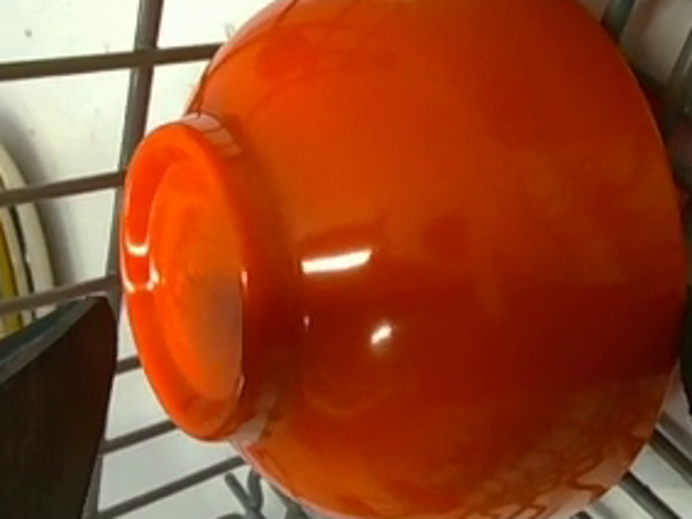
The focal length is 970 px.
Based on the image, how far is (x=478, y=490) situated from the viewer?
0.137 meters

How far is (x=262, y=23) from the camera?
0.148 meters

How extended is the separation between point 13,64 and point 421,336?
0.096m

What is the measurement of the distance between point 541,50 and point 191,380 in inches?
2.77

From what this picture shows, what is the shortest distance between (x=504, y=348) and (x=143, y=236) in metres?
0.061

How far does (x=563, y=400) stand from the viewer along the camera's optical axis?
0.431 feet

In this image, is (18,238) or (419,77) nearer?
(419,77)

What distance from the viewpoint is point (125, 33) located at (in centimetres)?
33.1

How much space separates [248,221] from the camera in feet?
0.418

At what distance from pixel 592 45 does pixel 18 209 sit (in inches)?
12.55

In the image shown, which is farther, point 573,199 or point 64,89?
point 64,89

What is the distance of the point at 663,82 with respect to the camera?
0.515ft

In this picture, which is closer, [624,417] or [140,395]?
[624,417]

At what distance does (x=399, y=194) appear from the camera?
0.125m

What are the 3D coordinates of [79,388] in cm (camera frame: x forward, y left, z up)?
(13.6, 3.6, -1.7)

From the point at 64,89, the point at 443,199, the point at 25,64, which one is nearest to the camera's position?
the point at 443,199

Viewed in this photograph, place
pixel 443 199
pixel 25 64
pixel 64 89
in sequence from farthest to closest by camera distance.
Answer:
pixel 64 89, pixel 25 64, pixel 443 199

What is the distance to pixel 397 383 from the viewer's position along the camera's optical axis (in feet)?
0.420

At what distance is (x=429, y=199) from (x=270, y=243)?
0.071ft

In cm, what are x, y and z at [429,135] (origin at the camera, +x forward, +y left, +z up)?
(12.7, -1.1, 1.6)

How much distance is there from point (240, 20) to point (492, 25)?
146mm

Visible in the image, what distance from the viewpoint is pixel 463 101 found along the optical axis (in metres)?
0.128

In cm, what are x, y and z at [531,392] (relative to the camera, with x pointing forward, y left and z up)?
(12.9, -2.5, -1.8)
